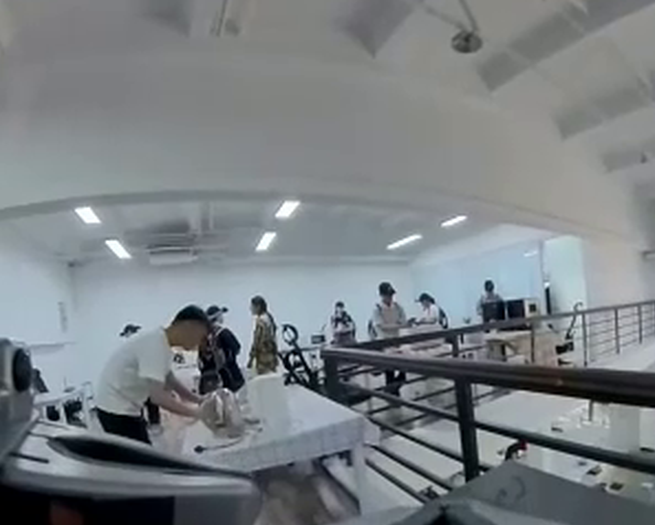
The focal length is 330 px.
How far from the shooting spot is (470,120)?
327.6 cm

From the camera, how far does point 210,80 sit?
2486 mm

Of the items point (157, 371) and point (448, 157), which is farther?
point (448, 157)

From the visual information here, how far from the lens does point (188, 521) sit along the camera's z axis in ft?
0.360

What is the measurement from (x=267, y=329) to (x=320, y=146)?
268.4cm

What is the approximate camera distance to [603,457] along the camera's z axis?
1.862 ft

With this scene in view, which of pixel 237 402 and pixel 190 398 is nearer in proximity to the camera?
pixel 237 402

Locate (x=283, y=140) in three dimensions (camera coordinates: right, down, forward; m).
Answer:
(-0.344, -0.890, 2.555)

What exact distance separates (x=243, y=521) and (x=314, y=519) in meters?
2.209

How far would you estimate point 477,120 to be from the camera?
130.80 inches

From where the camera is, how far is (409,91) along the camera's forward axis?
307.1cm

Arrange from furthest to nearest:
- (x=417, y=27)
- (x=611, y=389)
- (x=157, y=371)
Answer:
(x=417, y=27)
(x=157, y=371)
(x=611, y=389)

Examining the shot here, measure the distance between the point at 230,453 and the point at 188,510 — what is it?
1351mm

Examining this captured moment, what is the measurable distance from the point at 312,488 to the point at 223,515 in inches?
101.11

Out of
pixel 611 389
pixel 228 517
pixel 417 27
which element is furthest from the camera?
pixel 417 27

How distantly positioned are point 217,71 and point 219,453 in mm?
2511

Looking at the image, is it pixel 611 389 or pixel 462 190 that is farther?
pixel 462 190

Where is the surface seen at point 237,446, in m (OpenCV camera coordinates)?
(-0.415, 0.728, 1.294)

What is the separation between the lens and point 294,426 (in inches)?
56.61

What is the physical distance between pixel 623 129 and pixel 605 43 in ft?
5.369

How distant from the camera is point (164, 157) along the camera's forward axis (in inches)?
89.22

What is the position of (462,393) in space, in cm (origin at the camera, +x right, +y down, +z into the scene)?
(46.5, 46.8, 105.5)

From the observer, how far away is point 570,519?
408 millimetres
